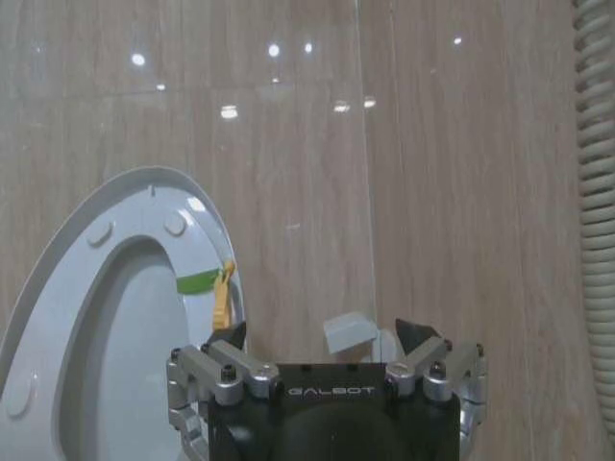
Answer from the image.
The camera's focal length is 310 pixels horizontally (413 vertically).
**Is it the point at column 538, row 195 or the point at column 79, row 384 that's farther from the camera? Reply in plain English.**
The point at column 79, row 384 is farther.

**Is it the point at column 34, row 74 or the point at column 501, row 146 that's farther from the camera? Reply in plain English.**
The point at column 34, row 74 is farther.

**How far away does the point at column 274, row 33 sit from the point where this was shot? Reply in plain English.**
About 34.6 inches.

**Find the depth of the point at column 216, row 127. Reply in plain English.**
The point at column 216, row 127 sits about 33.5 inches away.

**Guess how far the point at column 317, row 85 is from the lens. Reply in plain English.**
34.7 inches or so.

**Estimate, in the real 3D scene, the distance from the point at column 274, row 33 to the point at column 216, row 127. Reply in plain English.**
Estimated: 10.3 inches.

